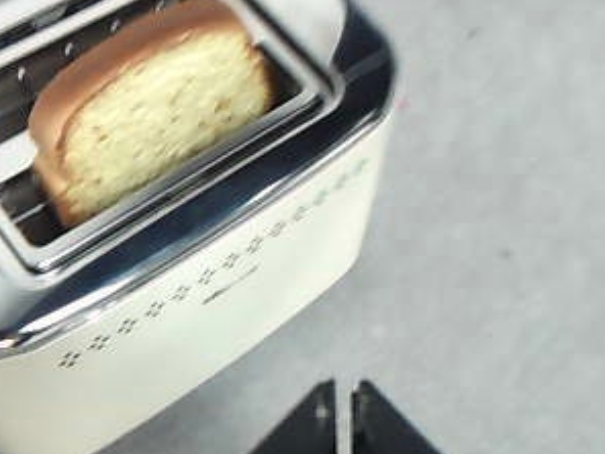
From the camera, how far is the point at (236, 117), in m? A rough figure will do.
Approximately 0.40 m.
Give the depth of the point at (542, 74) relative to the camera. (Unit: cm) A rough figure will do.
I'd say 67 cm.
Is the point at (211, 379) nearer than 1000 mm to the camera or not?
Yes
